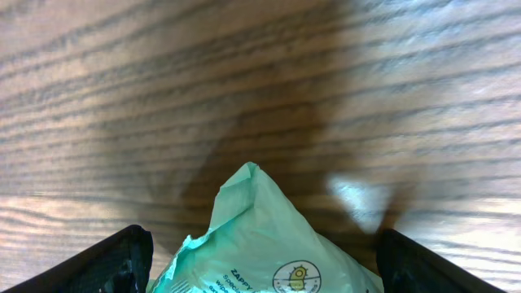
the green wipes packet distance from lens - 0.077 m
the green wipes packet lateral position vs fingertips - right: 0.001 m
